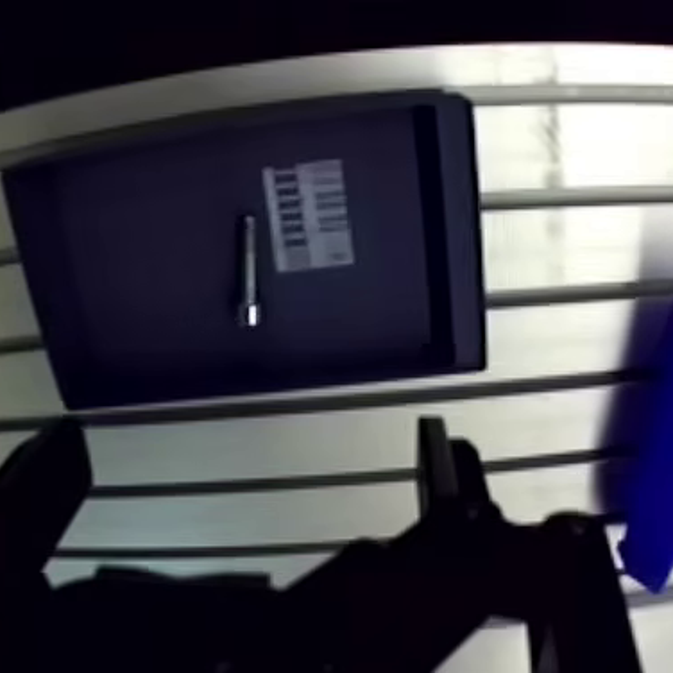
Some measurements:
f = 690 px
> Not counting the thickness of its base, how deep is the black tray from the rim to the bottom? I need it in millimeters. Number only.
22
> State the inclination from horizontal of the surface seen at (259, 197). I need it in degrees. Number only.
1
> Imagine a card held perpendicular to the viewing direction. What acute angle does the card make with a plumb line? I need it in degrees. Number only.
65
